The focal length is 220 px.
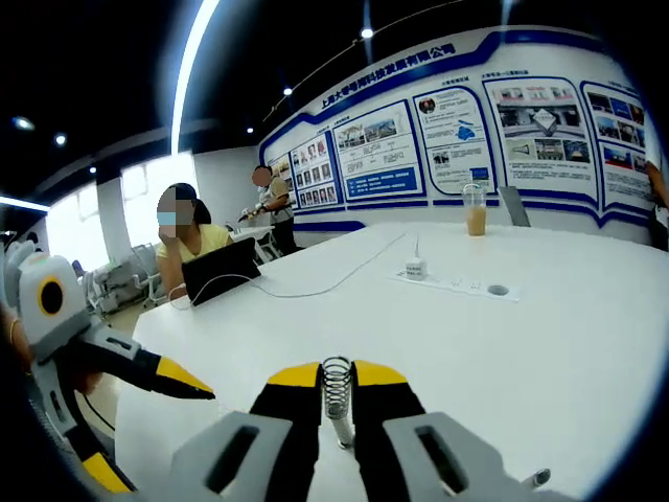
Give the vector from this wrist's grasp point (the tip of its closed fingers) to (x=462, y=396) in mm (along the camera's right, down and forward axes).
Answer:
(115, 71, 29)

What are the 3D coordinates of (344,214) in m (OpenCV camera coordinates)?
(0.088, -0.621, 3.086)

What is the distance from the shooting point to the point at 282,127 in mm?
3412

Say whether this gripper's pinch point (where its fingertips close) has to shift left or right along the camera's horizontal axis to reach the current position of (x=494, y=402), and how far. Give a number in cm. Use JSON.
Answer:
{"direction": "right", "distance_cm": 14.2}

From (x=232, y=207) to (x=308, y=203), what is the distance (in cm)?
194.7

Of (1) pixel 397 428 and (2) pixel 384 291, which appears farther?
(2) pixel 384 291

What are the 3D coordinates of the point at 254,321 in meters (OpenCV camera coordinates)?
(-0.155, 0.116, 0.375)

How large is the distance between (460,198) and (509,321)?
6.402 ft

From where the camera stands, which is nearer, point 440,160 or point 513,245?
point 513,245

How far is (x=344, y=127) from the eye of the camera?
2489mm

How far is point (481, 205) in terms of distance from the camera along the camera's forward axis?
1.979ft

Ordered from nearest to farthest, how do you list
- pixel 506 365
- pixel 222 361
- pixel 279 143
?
pixel 506 365 < pixel 222 361 < pixel 279 143

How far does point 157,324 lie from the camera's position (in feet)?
1.295

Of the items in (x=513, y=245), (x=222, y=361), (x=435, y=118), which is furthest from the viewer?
(x=435, y=118)

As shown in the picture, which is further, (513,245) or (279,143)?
(279,143)

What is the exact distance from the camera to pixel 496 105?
3.818 feet

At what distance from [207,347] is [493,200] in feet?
7.093

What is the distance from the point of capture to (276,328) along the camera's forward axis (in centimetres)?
34.0

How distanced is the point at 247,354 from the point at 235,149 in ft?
16.812

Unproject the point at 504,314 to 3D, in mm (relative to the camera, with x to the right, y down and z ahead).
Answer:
(244, 82, 249)

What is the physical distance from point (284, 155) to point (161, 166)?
2.667 meters

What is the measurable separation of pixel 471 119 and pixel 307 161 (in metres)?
2.523

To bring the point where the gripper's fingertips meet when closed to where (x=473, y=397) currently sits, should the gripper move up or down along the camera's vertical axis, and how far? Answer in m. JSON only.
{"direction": "down", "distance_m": 0.071}

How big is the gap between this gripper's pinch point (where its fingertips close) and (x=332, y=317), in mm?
228

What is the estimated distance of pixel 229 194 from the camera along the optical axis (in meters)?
4.223

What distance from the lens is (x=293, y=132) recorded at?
128.34 inches

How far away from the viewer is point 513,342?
193mm
